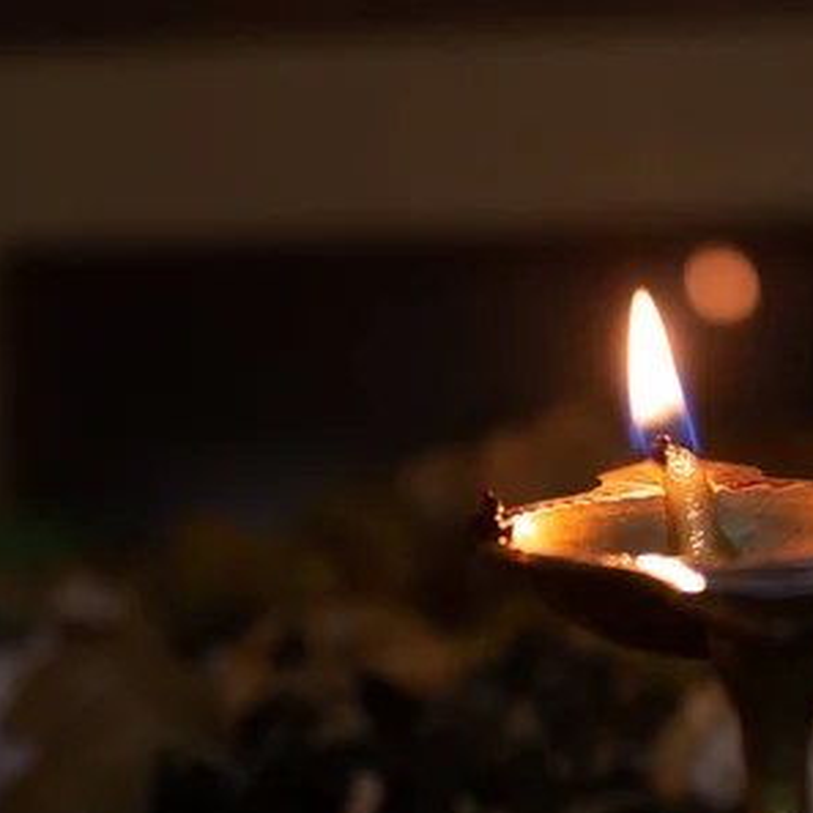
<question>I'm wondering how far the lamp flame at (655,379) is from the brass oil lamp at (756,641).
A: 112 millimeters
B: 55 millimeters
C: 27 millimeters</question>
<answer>B</answer>
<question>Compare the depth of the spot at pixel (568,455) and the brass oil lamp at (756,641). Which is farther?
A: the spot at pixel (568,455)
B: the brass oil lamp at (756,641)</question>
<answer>A</answer>
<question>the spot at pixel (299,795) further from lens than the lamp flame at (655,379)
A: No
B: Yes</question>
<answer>B</answer>
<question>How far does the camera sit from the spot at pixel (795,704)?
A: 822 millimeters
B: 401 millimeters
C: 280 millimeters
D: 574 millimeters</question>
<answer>B</answer>
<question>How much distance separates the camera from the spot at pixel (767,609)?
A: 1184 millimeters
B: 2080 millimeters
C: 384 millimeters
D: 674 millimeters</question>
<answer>C</answer>
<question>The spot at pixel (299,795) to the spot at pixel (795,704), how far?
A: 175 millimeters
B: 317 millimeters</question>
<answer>A</answer>
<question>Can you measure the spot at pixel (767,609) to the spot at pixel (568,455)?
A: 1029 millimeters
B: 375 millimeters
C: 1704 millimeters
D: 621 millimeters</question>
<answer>B</answer>
